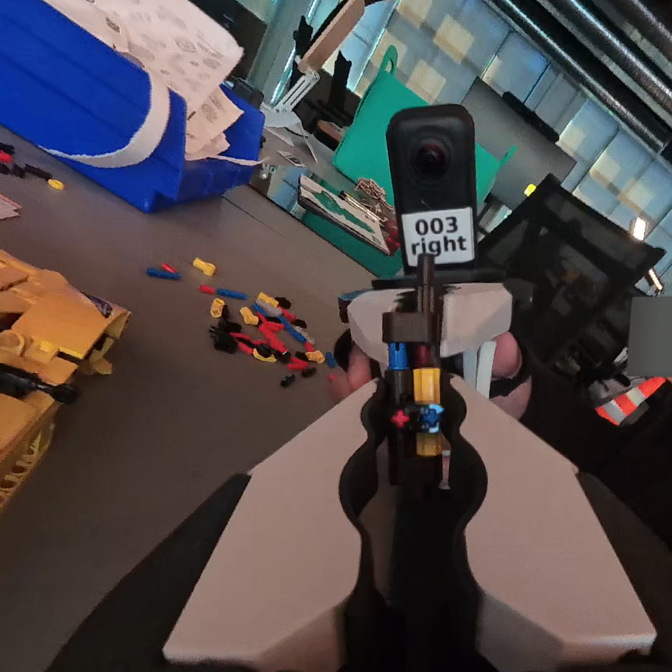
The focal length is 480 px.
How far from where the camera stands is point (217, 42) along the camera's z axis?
1.964 ft

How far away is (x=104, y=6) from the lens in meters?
0.547

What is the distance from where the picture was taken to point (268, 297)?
47.1 cm

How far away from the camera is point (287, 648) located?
59mm

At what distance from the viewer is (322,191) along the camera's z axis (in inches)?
40.10

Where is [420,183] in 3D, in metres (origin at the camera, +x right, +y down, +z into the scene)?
(0.049, -0.077, 0.270)

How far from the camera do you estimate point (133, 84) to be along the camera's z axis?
17.09 inches

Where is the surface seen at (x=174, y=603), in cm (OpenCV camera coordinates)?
(-2.3, 3.9, 6.9)

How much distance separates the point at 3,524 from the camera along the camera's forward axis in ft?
0.603

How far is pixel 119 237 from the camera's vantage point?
16.45 inches

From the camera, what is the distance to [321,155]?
1.467 meters

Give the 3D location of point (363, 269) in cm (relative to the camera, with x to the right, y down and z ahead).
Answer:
(5.2, -8.8, 72.9)
